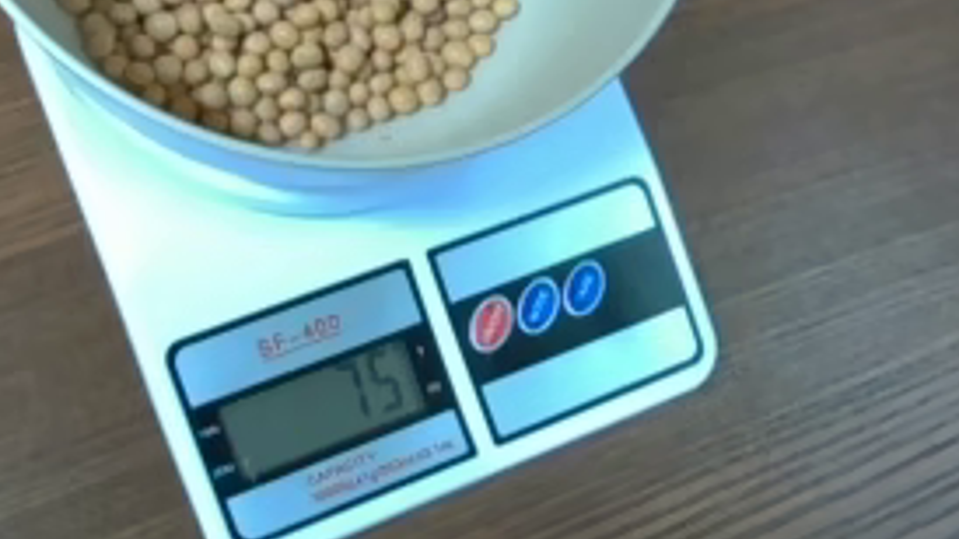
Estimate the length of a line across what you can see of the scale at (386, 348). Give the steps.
Real size ≈ 14.9 cm
Opposite edges: (123, 313), (635, 125)
Size in pixels = sqrt((635 - 123)^2 + (313 - 125)^2) = 545 px
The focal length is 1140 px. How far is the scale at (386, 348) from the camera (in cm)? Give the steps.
Depth = focal length * real size / size in pixels = 1140 * 14.9 / 545 = 31.2 cm
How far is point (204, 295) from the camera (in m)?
0.29
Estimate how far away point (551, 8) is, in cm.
28.3
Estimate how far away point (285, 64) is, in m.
0.27
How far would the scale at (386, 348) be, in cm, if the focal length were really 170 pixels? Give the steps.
Depth = focal length * real size / size in pixels = 170 * 14.9 / 545 = 4.6 cm
